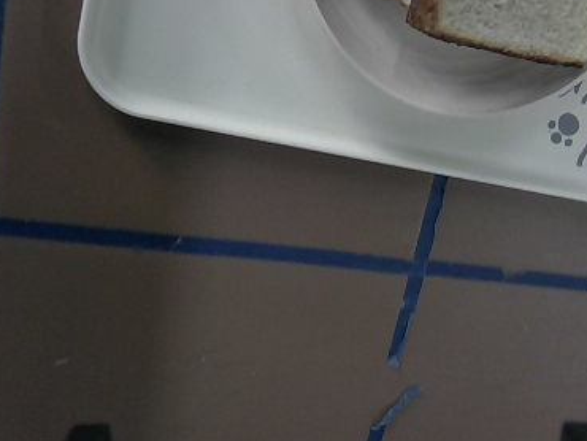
Operator: Please report the distance between the lens and the surface at [249, 126].
Robot: 0.365 m
Operator: Measure how far the surface at [54, 394] and the surface at [249, 126] are from each other.
Robot: 0.176 m
Operator: depth check: the surface at [95, 405] vs the surface at [110, 11], which is farther
Robot: The surface at [95, 405]
Operator: How far is the surface at [211, 121] to the surface at [95, 405]?
Robot: 0.167 m
Operator: Checking: how far is the surface at [86, 313] from my camera right now?
Robot: 0.381 m
Operator: How far away from the viewer does the surface at [18, 149] sit?
Robot: 0.345 m
Operator: distance from camera to the surface at [211, 121]?
Robot: 0.356 m
Operator: What is the depth value of the surface at [54, 394]?
Robot: 0.391 m
